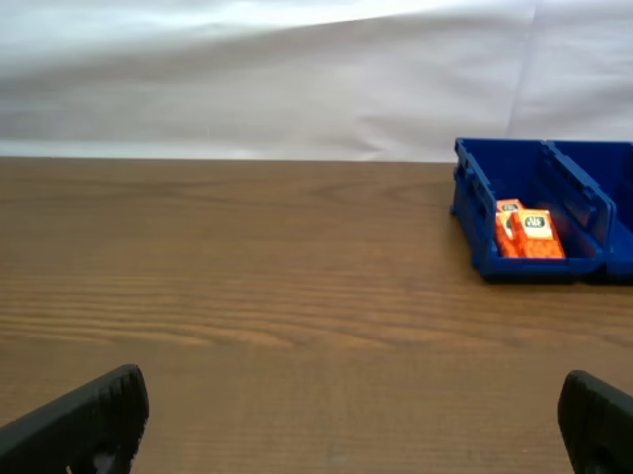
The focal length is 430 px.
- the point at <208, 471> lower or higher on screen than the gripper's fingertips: lower
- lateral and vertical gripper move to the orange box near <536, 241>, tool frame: 15.3 centimeters to the right, 9.9 centimeters down
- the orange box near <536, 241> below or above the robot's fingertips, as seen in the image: above
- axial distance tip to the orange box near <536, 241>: 27.9 centimeters
